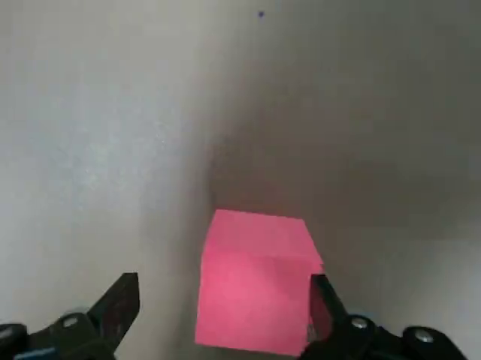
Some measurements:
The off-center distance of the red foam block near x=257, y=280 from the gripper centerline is 1.6cm right.
